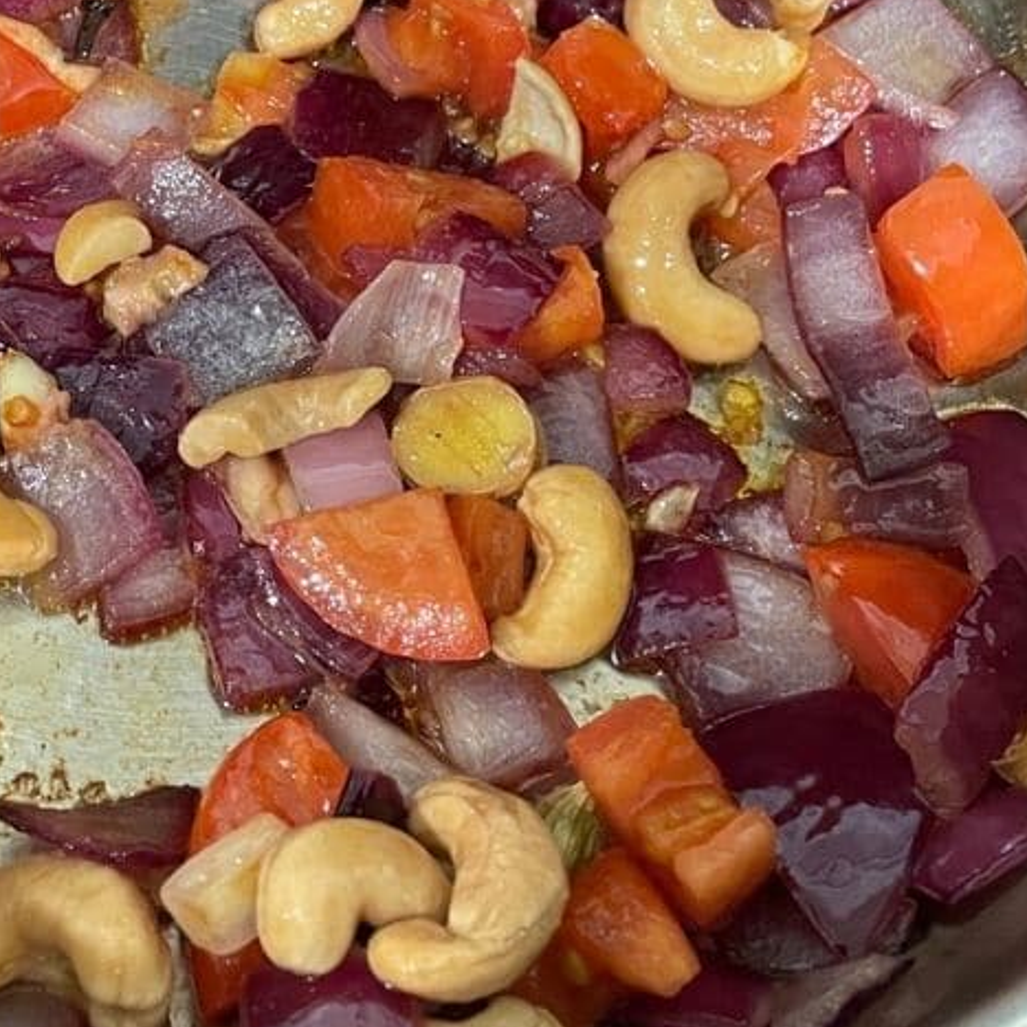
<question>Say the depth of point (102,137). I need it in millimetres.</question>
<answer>376</answer>
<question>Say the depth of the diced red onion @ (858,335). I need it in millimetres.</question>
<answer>367</answer>
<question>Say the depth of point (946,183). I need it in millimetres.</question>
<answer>374</answer>
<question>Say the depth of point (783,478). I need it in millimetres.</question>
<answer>364</answer>
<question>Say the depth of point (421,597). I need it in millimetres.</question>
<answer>340</answer>
